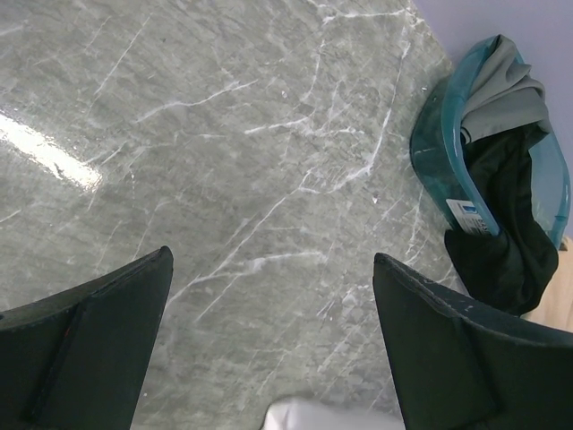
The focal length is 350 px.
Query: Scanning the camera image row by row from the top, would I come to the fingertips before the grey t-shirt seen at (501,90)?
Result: no
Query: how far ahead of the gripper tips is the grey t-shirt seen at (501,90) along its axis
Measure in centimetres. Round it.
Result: 31
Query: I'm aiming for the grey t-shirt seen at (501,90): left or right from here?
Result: right
